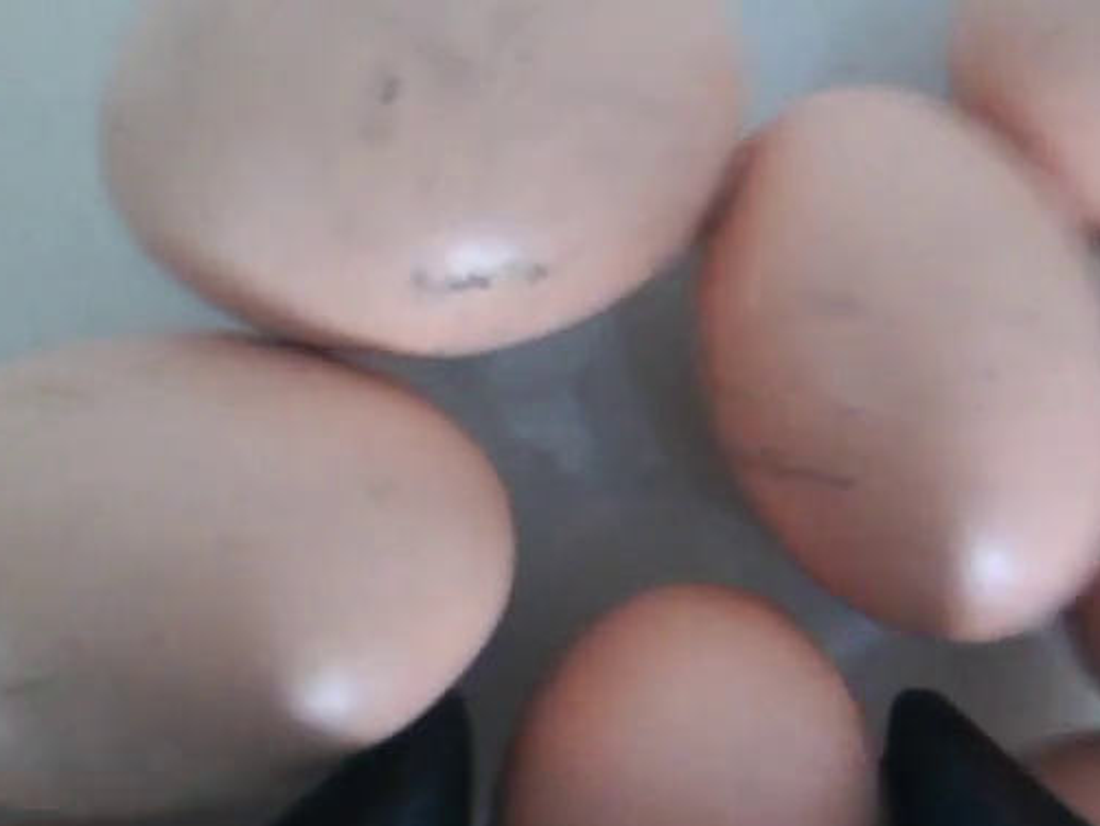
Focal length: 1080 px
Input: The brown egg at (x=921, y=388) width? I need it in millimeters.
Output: 49 millimeters
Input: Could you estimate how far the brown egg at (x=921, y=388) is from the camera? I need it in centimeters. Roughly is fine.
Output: 9 centimeters
